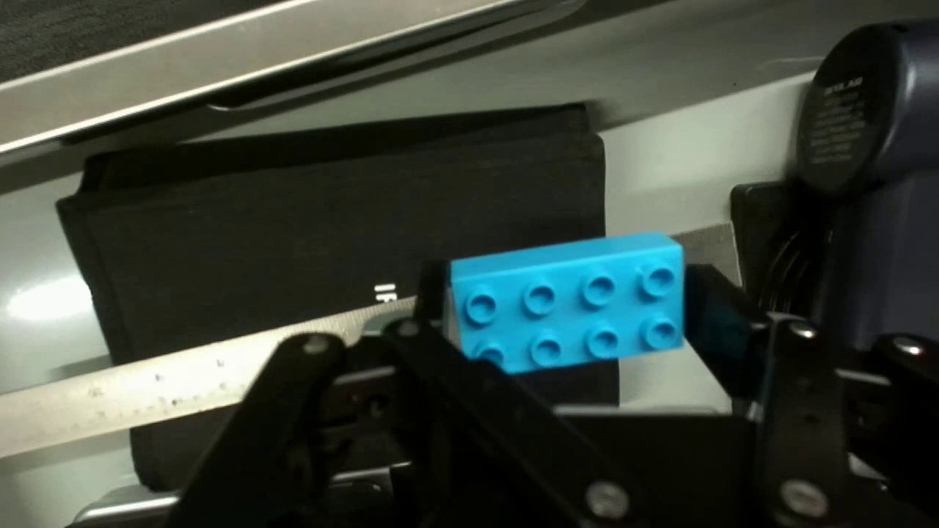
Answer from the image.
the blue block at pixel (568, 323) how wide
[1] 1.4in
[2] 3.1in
[1] 1.4in
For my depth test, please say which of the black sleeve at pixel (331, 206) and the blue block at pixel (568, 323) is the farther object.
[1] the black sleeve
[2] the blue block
[1] the black sleeve
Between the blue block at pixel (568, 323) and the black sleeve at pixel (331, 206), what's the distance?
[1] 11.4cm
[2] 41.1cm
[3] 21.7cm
[1] 11.4cm
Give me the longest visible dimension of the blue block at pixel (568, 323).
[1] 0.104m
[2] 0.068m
[2] 0.068m
